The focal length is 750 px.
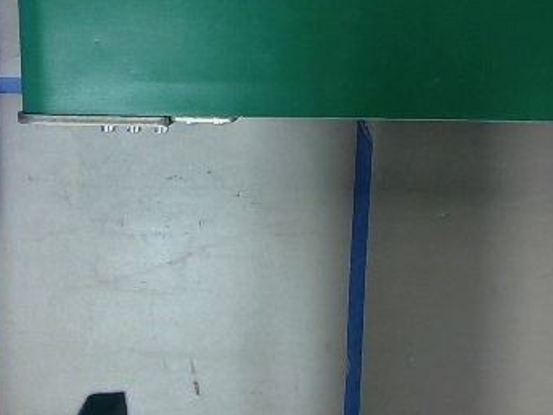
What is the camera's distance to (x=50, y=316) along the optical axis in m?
0.493

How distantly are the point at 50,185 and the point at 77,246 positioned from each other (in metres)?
0.042

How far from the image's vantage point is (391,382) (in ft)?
1.624

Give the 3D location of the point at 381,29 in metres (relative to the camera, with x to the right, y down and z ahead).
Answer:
(0.054, -0.091, 0.376)

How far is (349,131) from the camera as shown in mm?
458

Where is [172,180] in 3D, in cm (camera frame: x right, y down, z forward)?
(-6.5, -1.7, 46.9)

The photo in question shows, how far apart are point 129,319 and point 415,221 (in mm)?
194

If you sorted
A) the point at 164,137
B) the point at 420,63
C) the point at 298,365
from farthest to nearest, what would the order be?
1. the point at 298,365
2. the point at 164,137
3. the point at 420,63

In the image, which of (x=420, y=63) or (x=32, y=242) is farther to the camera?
(x=32, y=242)

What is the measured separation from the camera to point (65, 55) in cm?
38.4

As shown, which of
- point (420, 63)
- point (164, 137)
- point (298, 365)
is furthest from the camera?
point (298, 365)

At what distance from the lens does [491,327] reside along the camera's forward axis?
19.05 inches

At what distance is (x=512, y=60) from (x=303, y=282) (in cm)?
19.3

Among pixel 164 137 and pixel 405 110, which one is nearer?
pixel 405 110

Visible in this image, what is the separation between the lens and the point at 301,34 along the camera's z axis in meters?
0.378

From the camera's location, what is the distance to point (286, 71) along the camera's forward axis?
0.382 metres

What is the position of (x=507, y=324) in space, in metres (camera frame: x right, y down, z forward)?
(0.148, 0.075, 0.483)

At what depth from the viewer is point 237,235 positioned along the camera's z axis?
47.6cm

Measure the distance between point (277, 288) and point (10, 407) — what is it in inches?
7.61

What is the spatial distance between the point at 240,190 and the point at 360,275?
0.094 metres

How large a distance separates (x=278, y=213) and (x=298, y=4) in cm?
14.5

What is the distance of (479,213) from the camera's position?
467 mm

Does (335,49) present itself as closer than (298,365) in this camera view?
Yes
